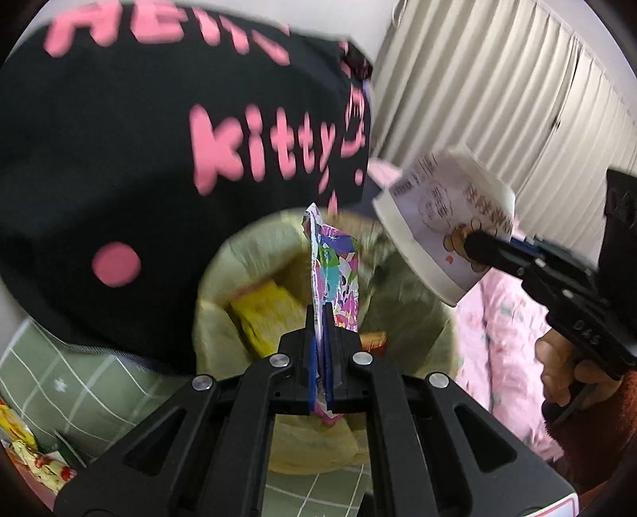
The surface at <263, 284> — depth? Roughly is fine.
21 centimeters
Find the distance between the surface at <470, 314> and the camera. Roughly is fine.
76 centimeters
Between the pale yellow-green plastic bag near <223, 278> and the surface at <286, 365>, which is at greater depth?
the pale yellow-green plastic bag near <223, 278>
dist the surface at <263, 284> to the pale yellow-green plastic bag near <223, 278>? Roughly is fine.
4 centimeters
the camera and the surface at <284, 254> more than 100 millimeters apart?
yes
